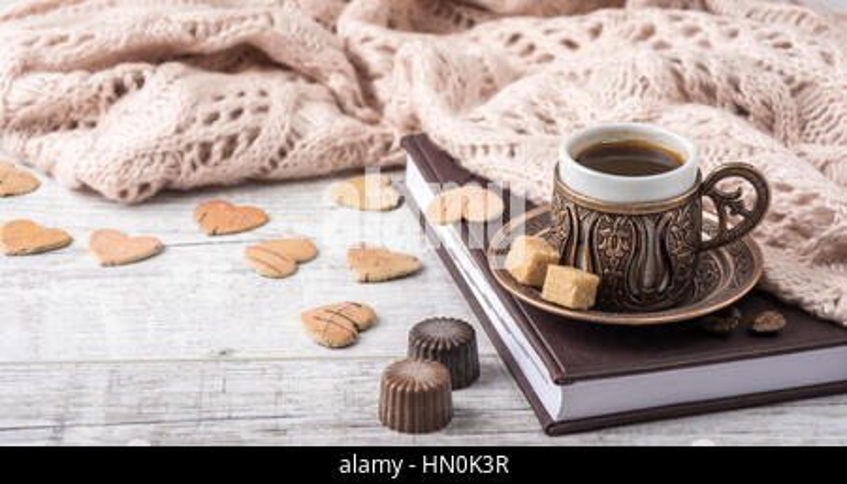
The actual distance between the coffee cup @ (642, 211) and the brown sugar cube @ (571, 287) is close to 4.2cm.
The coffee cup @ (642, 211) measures 8.5cm across.
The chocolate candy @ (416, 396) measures 2.9cm across.
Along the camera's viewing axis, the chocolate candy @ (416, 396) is 62.5cm out.
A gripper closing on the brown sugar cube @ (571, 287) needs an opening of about 2.1cm.
